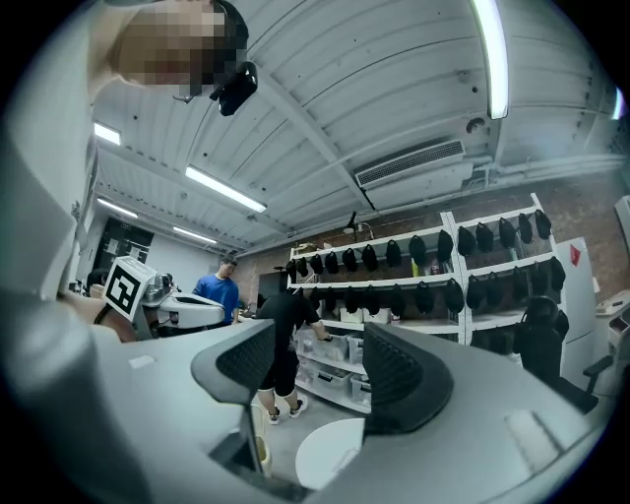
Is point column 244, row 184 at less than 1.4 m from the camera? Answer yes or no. No.
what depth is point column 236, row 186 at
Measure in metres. 2.22 m.
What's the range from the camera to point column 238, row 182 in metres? 2.14 m.
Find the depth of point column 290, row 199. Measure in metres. 2.55 m.
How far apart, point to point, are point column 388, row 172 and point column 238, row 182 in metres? 2.18 m.
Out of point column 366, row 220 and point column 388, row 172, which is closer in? Point column 388, row 172.
